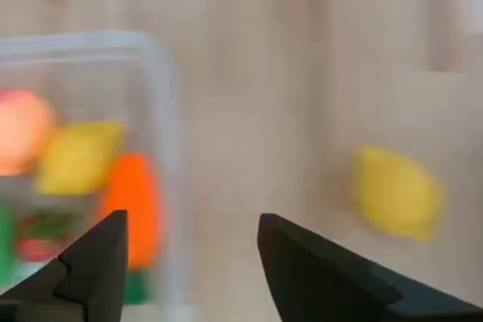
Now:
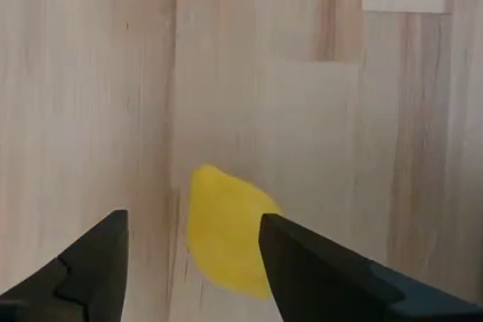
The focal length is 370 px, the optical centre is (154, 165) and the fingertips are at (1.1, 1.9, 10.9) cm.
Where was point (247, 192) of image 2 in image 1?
[406, 162]
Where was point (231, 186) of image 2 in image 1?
[393, 158]
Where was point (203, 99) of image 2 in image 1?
[354, 102]
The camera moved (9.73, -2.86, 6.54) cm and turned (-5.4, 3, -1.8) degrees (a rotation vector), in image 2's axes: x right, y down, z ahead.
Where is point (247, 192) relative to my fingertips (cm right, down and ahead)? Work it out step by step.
Match in image 1: (406, 162)
Lens distortion: small
Without the rotation = (406, 162) rotated by (5.4, -3, 1.8) degrees = (380, 135)
Parallax in x = 380 - 247 = 133 px
Pixels from centre = 380 - 154 = 226 px
Depth = (focal length × move right - pixels from centre × move ahead) / parallax = (370 × 9.73 - 226 × 6.54) / 133 = (3600.1 - 1478.04) / 133 = 2122.06 / 133 = 16.0 cm
Right of the camera = (x - centre x) × depth / focal length = (247 - 154) × 16.0 / 370 = 4.0 cm
Down from the camera = (y - centre y) × depth / focal length = (192 - 165) × 16.0 / 370 = 1.2 cm
From the fingertips = (right, down, depth) - fingertips = (4.0, 1.2, 16.0) - (1.1, 1.9, 10.9) = (2.9, -0.7, 5.1) cm
Between the fingers? no
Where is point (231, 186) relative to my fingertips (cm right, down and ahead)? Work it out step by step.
Match in image 1: (393, 158)
Lens distortion: small
Without the rotation = (393, 158) rotated by (5.4, -3, 1.8) degrees = (368, 131)
Parallax in x = 368 - 231 = 137 px
Pixels from centre = 368 - 154 = 214 px
Depth = (focal length × move right - pixels from centre × move ahead) / parallax = (370 × 9.73 - 214 × 6.54) / 137 = (3600.1 - 1399.56) / 137 = 2200.54 / 137 = 16.1 cm
Right of the camera = (x - centre x) × depth / focal length = (231 - 154) × 16.1 / 370 = 3.4 cm
Down from the camera = (y - centre y) × depth / focal length = (186 - 165) × 16.1 / 370 = 0.9 cm
From the fingertips = (right, down, depth) - fingertips = (3.4, 0.9, 16.1) - (1.1, 1.9, 10.9) = (2.3, -1.0, 5.2) cm
Between the fingers? no
